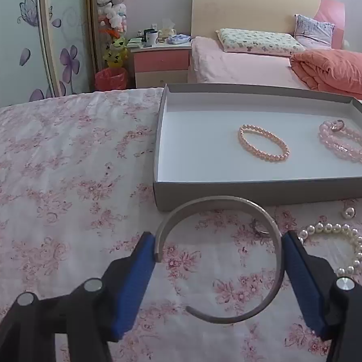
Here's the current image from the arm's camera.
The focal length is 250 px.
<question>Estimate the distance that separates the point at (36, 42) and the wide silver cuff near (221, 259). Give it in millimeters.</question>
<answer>About 1473 mm, straight-line.</answer>
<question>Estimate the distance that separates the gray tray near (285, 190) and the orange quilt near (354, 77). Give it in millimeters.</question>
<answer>About 1185 mm, straight-line.</answer>
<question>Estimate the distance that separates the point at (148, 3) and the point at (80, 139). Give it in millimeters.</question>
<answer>About 2019 mm, straight-line.</answer>
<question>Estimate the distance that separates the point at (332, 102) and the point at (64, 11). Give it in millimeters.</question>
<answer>About 1729 mm, straight-line.</answer>
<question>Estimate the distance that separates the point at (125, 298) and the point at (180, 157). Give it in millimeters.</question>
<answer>About 209 mm, straight-line.</answer>
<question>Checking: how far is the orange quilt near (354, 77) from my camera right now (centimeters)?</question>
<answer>Estimated at 93.7 cm.</answer>
